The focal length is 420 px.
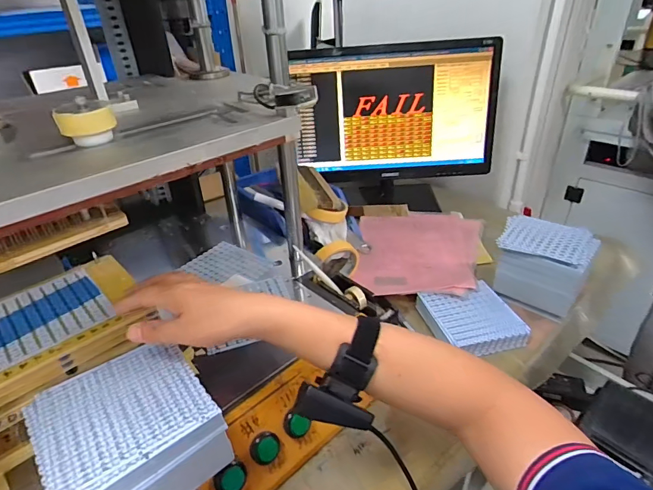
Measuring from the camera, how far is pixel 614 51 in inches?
39.89

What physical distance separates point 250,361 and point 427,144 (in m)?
0.590

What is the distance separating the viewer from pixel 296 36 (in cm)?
234.0

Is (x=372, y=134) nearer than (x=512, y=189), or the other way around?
(x=372, y=134)

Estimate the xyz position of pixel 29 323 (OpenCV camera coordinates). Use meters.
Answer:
(-0.310, 0.082, 0.437)

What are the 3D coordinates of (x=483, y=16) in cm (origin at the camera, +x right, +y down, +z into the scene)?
(33.9, -49.3, 90.3)

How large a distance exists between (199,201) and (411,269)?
41.7cm

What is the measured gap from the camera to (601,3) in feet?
3.315

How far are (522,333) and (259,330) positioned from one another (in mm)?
403

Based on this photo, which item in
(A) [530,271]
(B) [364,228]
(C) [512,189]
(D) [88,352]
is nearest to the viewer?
(D) [88,352]

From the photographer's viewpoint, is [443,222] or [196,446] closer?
[196,446]

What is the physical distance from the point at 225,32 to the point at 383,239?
4.576 feet

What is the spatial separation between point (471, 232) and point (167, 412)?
671 millimetres

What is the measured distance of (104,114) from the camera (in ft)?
1.298

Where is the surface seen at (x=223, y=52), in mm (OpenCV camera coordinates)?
(-426, -801, 1737)

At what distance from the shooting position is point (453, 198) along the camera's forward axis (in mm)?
1043

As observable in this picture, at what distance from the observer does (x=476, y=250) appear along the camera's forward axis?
794 millimetres

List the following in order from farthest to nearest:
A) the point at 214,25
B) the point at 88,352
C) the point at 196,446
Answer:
the point at 214,25
the point at 88,352
the point at 196,446

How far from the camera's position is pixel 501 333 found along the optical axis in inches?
23.48

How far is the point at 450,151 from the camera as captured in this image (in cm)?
89.7

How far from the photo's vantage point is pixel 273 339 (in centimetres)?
37.8

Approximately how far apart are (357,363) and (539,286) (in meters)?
0.405
